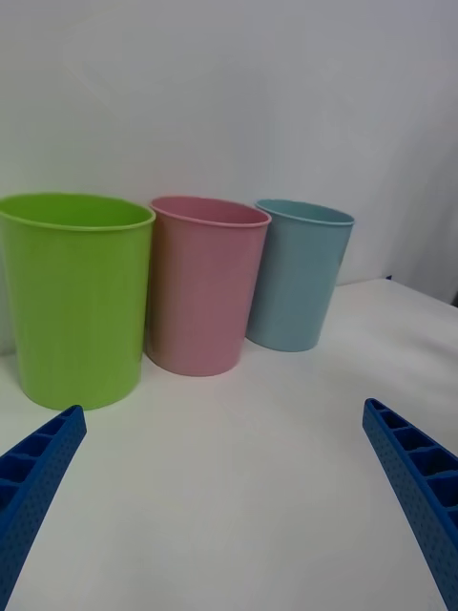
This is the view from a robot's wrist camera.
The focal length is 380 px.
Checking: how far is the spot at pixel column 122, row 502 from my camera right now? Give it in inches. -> It's about 13.6 inches away.
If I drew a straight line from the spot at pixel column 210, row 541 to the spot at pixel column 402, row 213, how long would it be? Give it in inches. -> Looks like 38.6 inches.
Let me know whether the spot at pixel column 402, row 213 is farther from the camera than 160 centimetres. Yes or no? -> no
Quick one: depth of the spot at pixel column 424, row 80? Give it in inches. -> Around 33.0 inches.
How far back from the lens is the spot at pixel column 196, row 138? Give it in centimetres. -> 57.2 centimetres.
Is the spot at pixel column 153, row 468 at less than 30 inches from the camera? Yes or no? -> yes
